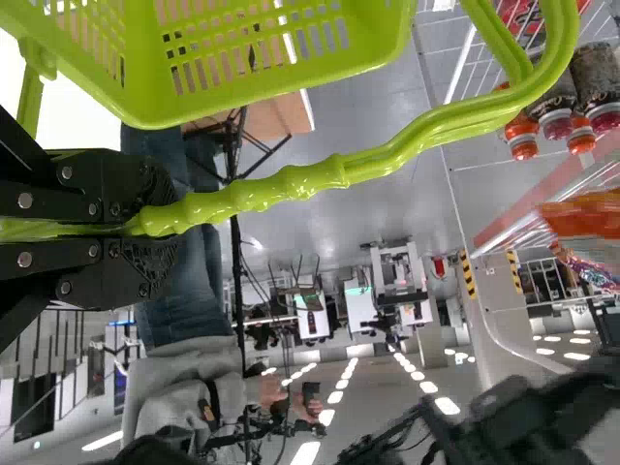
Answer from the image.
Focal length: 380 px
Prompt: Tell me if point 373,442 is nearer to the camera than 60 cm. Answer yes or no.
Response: Yes.

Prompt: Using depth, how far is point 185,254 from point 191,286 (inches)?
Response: About 4.1 in.

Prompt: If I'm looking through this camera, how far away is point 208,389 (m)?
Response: About 1.207 m.

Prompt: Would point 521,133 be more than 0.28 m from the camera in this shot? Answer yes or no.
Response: Yes.

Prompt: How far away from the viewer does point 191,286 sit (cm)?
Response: About 120.2 cm.

